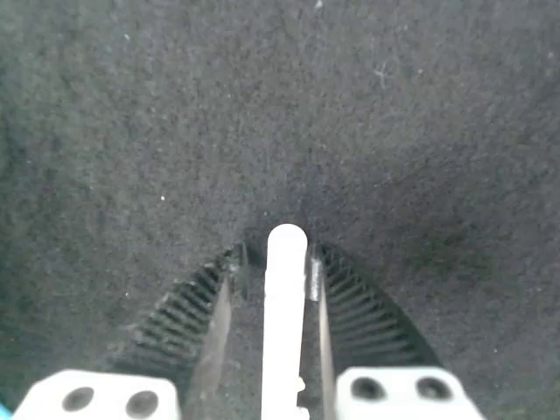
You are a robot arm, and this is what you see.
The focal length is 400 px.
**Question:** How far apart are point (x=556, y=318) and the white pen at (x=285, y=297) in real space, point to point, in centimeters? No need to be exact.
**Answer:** 9

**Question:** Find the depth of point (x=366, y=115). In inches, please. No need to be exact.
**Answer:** 4

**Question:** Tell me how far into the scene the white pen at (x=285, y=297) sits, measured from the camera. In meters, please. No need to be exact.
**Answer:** 0.12

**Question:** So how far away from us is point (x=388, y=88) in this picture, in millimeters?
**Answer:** 103

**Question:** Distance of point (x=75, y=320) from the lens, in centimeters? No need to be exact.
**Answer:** 14

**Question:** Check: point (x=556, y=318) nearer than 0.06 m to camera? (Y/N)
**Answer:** N

